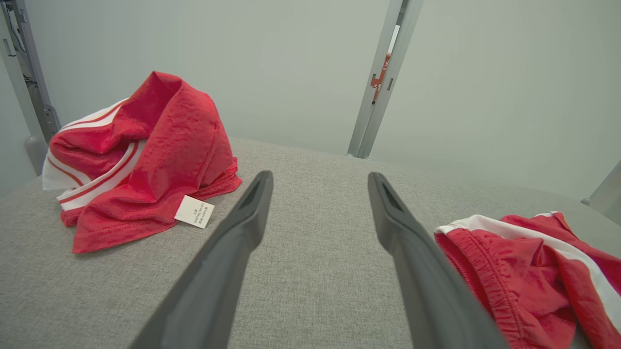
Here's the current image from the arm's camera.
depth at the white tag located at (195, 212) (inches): 10
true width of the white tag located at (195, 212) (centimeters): 3
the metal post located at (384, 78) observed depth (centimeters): 67
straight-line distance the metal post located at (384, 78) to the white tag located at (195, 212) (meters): 0.62
